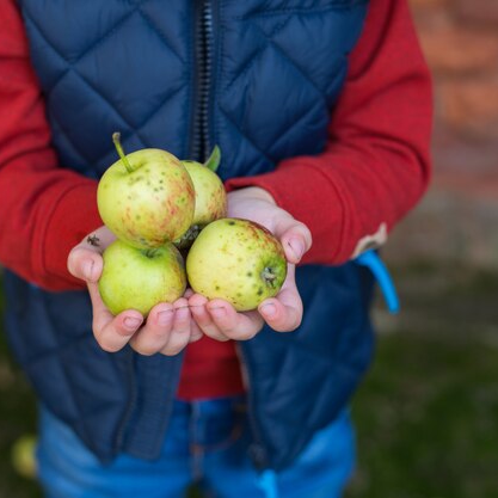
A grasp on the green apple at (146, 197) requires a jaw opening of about 5.7 cm.
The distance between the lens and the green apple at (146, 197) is 75.8 cm.
